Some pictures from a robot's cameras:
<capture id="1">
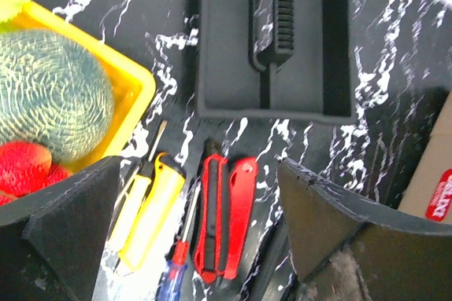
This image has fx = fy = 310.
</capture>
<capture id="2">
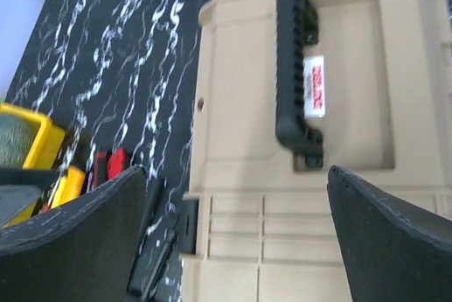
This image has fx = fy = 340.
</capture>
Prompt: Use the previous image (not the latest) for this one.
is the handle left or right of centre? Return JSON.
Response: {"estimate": "left"}

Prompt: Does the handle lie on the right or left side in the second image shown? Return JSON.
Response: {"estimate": "right"}

